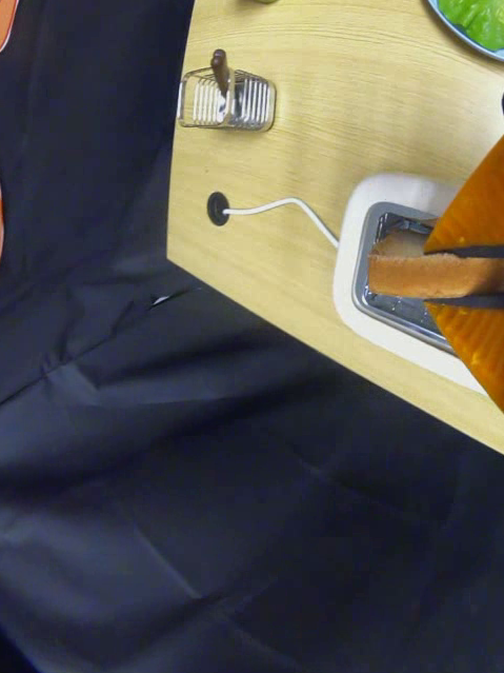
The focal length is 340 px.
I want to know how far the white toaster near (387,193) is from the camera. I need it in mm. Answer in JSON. {"value_mm": 186}
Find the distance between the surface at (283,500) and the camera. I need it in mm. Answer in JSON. {"value_mm": 679}
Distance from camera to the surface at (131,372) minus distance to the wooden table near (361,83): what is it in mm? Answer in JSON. {"value_mm": 528}
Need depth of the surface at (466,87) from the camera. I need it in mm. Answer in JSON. {"value_mm": 210}
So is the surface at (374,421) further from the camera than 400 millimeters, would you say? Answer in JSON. {"value": true}
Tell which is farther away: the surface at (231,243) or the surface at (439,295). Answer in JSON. {"value": "surface at (231,243)"}
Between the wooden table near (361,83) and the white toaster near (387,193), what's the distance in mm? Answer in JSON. {"value_mm": 226}
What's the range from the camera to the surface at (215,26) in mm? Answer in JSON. {"value_mm": 384}
